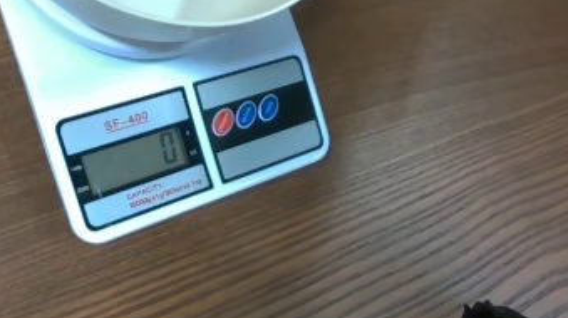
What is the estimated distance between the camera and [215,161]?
28.4 cm

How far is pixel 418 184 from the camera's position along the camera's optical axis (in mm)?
363

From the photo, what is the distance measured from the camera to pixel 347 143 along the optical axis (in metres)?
0.34

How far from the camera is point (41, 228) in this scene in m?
0.26

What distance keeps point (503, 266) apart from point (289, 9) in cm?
22.5

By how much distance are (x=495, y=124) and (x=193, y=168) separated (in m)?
0.23

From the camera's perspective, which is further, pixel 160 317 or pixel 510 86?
pixel 510 86

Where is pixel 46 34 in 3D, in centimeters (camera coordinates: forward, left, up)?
(24.7, 11.4, 6.0)

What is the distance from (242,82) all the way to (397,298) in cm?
16.4

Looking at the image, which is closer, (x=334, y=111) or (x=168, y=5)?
(x=168, y=5)

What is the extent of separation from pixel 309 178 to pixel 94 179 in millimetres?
128

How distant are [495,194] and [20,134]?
0.31 metres

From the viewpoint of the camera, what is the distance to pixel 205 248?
292 millimetres

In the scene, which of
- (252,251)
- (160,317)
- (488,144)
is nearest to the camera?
(160,317)

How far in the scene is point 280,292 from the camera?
30.9 centimetres

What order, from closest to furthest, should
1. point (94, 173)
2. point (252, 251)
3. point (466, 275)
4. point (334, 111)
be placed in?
1. point (94, 173)
2. point (252, 251)
3. point (334, 111)
4. point (466, 275)

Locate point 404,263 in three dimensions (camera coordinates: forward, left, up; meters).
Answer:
(0.350, -0.073, -0.065)

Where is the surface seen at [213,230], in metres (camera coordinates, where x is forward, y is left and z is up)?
(0.296, 0.039, -0.039)

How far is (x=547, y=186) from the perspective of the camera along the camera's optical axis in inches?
16.40

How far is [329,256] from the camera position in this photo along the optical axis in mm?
326

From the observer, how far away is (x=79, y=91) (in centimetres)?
25.1

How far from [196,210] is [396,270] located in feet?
0.44

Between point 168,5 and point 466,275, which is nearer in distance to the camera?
point 168,5
